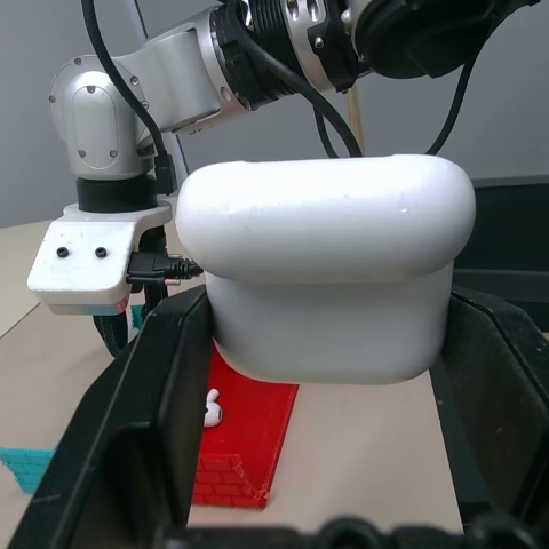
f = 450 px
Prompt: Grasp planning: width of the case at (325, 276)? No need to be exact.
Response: It's about 5 cm across.

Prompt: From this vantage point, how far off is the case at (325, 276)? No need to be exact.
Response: 8 cm.

